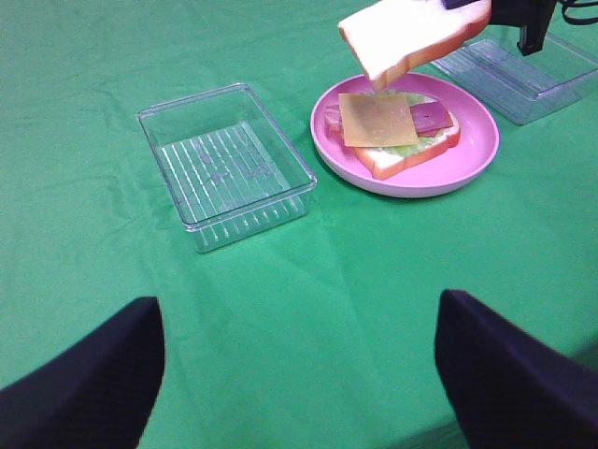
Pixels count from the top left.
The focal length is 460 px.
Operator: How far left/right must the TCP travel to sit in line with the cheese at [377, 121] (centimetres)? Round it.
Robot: 10 centimetres to the right
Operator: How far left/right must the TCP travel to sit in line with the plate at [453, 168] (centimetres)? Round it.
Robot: 18 centimetres to the right
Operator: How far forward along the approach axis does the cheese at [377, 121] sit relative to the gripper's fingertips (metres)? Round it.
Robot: 0.42 metres
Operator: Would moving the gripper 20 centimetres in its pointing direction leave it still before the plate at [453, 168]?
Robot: Yes
